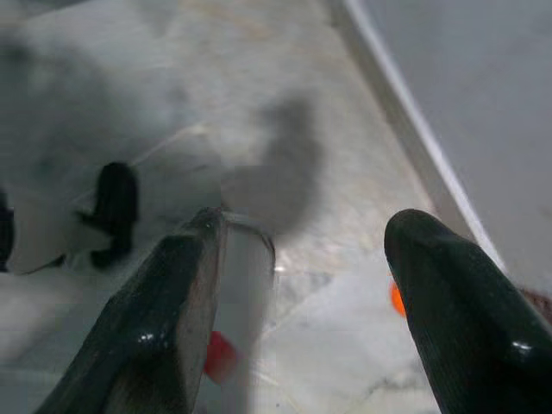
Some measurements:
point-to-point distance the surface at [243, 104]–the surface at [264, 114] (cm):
4
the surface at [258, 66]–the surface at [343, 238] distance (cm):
34
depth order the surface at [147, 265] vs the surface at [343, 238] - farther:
surface at [343, 238]
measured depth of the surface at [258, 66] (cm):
62
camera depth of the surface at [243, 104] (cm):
62
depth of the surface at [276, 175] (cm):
63
